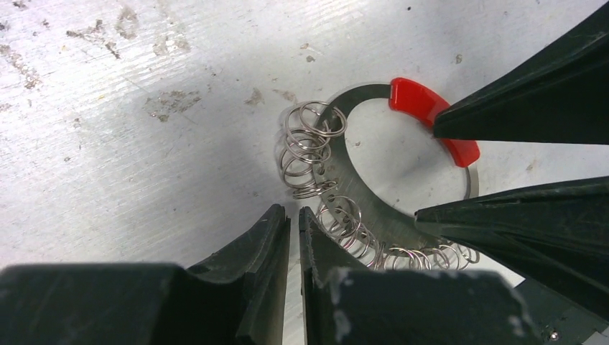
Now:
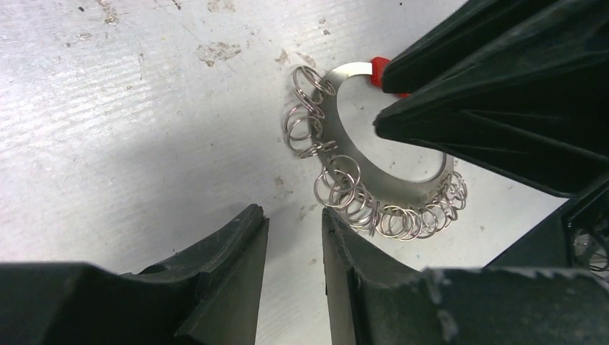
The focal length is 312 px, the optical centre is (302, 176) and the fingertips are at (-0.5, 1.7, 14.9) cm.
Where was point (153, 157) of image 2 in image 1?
[106, 232]
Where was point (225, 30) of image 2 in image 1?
[178, 76]
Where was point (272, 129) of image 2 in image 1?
[246, 183]
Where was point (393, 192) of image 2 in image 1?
[401, 233]
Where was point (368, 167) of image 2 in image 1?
[370, 207]
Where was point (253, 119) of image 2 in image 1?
[221, 175]
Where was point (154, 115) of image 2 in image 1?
[101, 186]
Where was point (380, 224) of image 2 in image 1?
[382, 264]
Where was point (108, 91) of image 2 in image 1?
[41, 167]
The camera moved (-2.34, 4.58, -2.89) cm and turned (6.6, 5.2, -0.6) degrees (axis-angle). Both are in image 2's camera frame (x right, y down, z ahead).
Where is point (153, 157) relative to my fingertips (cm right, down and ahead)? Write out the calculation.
In image 1: (106, 232)
Lens distortion: small
With the camera's turn undone = (106, 232) rotated by (-6.6, -5.2, 0.6) degrees = (57, 273)
Parallax in y = 273 - 157 = 116 px
Pixels from centre = 273 - 176 = 97 px
Depth = (focal length * move down - pixels from centre * move ahead) / parallax = (312 * 4.58 - 97 * (-2.89)) / 116 = (1428.96 - (-280.33)) / 116 = 1709.29 / 116 = 14.7 cm
Right of the camera = (x - centre x) * depth / focal length = (153 - 302) * 14.7 / 312 = -7.0 cm
Down from the camera = (y - centre y) * depth / focal length = (157 - 176) * 14.7 / 312 = -0.9 cm
Offset = (right, down, depth) - fingertips = (-7.0, -0.9, 14.7) - (-0.5, 1.7, 14.9) = (-6.5, -2.6, -0.2) cm
Between the fingers? no
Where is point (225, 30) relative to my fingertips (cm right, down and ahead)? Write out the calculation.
In image 1: (178, 76)
Lens distortion: small
With the camera's turn undone = (178, 76) rotated by (-6.6, -5.2, 0.6) degrees = (149, 110)
Parallax in y = 110 - 30 = 80 px
Pixels from centre = 110 - 176 = -66 px
Depth = (focal length * move down - pixels from centre * move ahead) / parallax = (312 * 4.58 - (-66) * (-2.89)) / 80 = (1428.96 - 190.74) / 80 = 1238.22 / 80 = 15.5 cm
Right of the camera = (x - centre x) * depth / focal length = (225 - 302) * 15.5 / 312 = -3.8 cm
Down from the camera = (y - centre y) * depth / focal length = (30 - 176) * 15.5 / 312 = -7.3 cm
Offset = (right, down, depth) - fingertips = (-3.8, -7.3, 15.5) - (-0.5, 1.7, 14.9) = (-3.3, -9.0, 0.6) cm
Between the fingers? no
